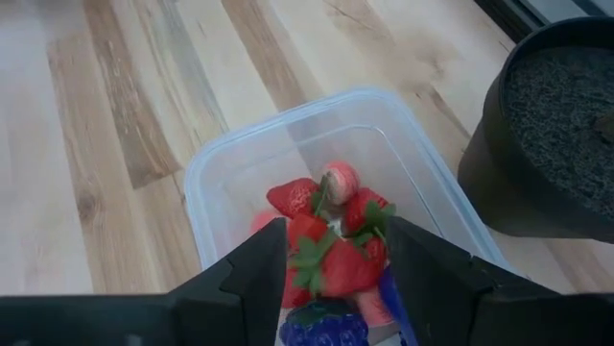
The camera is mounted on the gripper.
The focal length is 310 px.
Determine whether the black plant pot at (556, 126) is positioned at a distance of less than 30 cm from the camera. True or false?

True

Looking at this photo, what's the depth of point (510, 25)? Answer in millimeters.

286 mm

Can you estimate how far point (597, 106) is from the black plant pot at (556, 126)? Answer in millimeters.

27 mm

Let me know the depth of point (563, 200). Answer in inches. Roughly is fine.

5 in

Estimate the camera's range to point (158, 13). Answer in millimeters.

316 mm

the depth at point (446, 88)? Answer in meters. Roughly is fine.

0.27 m

